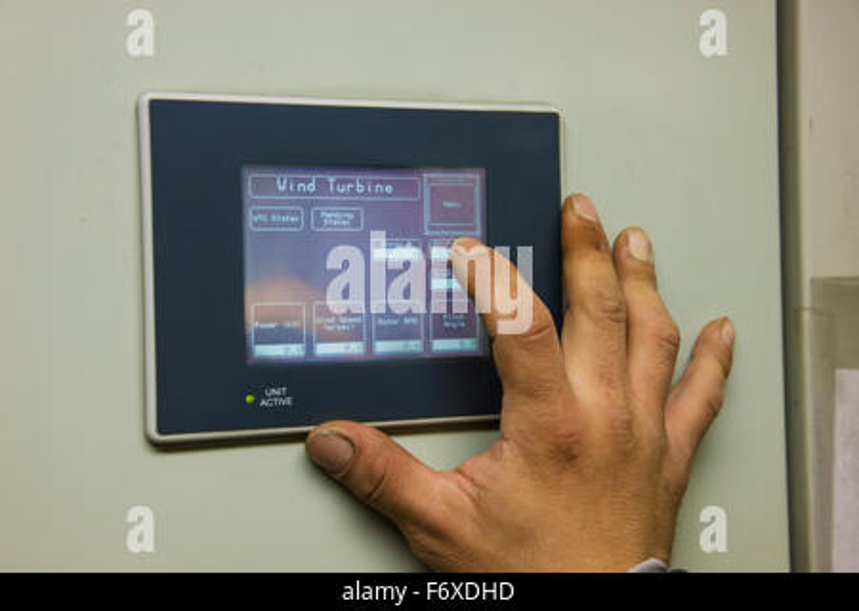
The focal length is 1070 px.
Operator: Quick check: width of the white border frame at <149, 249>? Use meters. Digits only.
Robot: 0.210
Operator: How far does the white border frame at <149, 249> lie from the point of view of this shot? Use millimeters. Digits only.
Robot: 507
